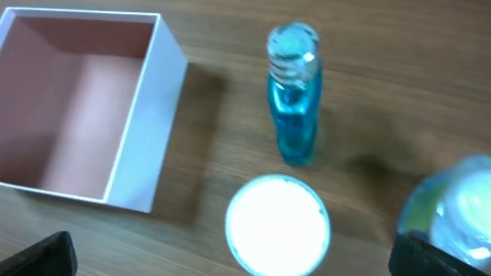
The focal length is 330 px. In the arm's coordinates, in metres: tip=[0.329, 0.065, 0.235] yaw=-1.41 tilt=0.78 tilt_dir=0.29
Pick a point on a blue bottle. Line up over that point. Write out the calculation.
Blue bottle: at (292, 41)
Where the gripper would land: (270, 248)
Offset right in the picture ≈ 0.022 m
Offset up in the picture ≈ 0.120 m
Picture right, in the arm's axes = (cos(yaw), sin(yaw)) = (cos(-1.41), sin(-1.41)) = (0.160, -0.987)
Picture up, in the arm's axes = (-sin(yaw), cos(yaw)) = (0.987, 0.160)
Move = offset right * picture right + offset up * picture up = 0.022 * (0.160, -0.987) + 0.120 * (0.987, 0.160) = (0.122, -0.003) m
Target = tip + move = (0.329, 0.065) + (0.122, -0.003) = (0.451, 0.062) m
Distance to move = sqrt(0.122^2 + (-0.003)^2) = 0.122 m
Already lined up (within 0.02 m)? 0.122 >= 0.02, so no
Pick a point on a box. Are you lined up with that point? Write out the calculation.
Box: at (59, 129)
Where the gripper would land: (270, 248)
Offset right in the picture ≈ -0.264 m
Offset up in the picture ≈ 0.137 m
Picture right, in the arm's axes = (cos(yaw), sin(yaw)) = (cos(-1.41), sin(-1.41)) = (0.160, -0.987)
Picture up, in the arm's axes = (-sin(yaw), cos(yaw)) = (0.987, 0.160)
Move = offset right * picture right + offset up * picture up = -0.264 * (0.160, -0.987) + 0.137 * (0.987, 0.160) = (0.093, 0.282) m
Target = tip + move = (0.329, 0.065) + (0.093, 0.282) = (0.422, 0.347) m
Distance to move = sqrt(0.093^2 + 0.282^2) = 0.297 m
Lined up (within 0.02 m)? 0.297 >= 0.02, so no
